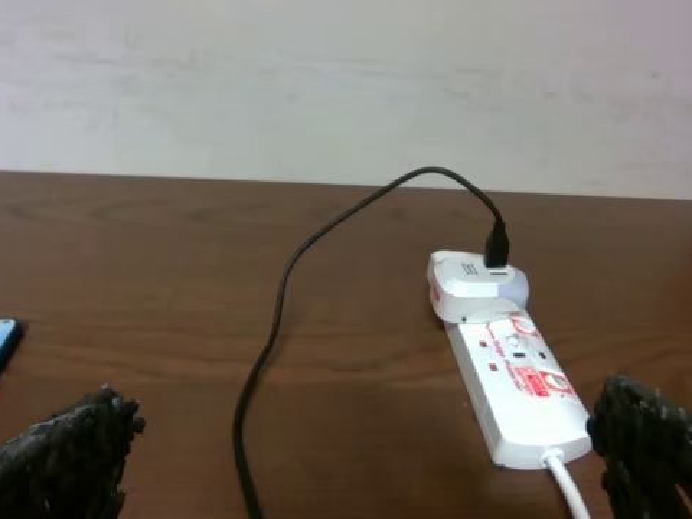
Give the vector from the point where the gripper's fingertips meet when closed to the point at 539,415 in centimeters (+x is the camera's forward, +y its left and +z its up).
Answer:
(18.0, -11.4, -5.8)

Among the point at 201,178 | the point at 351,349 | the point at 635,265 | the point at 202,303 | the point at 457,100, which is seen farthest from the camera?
the point at 201,178

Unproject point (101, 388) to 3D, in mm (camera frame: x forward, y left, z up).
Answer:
(313, 164, -87)

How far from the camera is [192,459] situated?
267mm

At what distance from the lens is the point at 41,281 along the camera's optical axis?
0.403 metres

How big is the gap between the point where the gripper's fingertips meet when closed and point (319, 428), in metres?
0.208

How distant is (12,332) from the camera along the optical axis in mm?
335

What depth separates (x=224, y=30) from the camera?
519mm

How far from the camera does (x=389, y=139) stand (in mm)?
592

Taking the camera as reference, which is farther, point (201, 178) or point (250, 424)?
point (201, 178)

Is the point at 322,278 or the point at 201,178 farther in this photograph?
the point at 201,178

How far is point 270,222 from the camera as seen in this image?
1.697 feet

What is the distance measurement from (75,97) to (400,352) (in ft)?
1.600

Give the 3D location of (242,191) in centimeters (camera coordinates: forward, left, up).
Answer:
(58.4, 12.8, 8.5)

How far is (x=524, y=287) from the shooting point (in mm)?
342

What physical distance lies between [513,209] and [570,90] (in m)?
0.159

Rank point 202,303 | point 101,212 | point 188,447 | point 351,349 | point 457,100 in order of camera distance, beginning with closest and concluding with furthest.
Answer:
1. point 188,447
2. point 351,349
3. point 202,303
4. point 101,212
5. point 457,100

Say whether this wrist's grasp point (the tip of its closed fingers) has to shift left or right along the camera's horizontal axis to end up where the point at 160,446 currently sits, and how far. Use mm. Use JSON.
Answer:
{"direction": "left", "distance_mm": 109}

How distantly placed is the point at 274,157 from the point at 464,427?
418mm

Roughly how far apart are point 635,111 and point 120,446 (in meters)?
0.678

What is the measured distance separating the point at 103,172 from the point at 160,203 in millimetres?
124

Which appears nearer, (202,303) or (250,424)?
(250,424)

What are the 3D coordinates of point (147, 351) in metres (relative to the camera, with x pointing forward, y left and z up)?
(0.339, 0.143, -0.066)

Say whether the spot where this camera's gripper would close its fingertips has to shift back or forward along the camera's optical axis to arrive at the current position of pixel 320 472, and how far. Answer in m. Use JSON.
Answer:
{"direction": "forward", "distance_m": 0.170}

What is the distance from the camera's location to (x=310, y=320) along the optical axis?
0.379 m

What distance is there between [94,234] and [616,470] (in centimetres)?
49.8

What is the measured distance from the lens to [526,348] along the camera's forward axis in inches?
12.86
